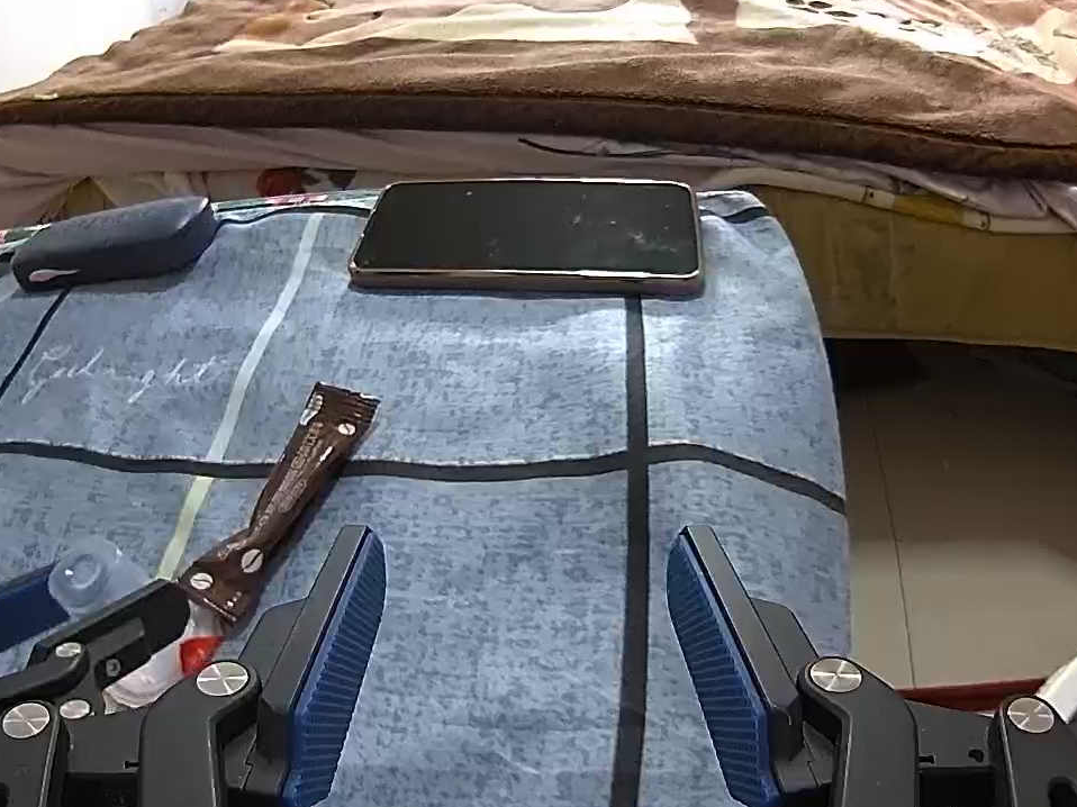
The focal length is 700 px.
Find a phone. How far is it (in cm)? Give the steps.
Position in the image: (519, 234)
Endpoints: (364, 229), (699, 238)
Size in the image = √((699 − 364)² + (238 − 229)²) = 335 px
True size ≈ 15.8 cm
Distance = focal length × true size ÷ size in the image = 700 × 15.8 ÷ 335 = 33.0 cm
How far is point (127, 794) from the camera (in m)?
0.062
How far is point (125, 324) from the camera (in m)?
0.306
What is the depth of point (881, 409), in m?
0.877
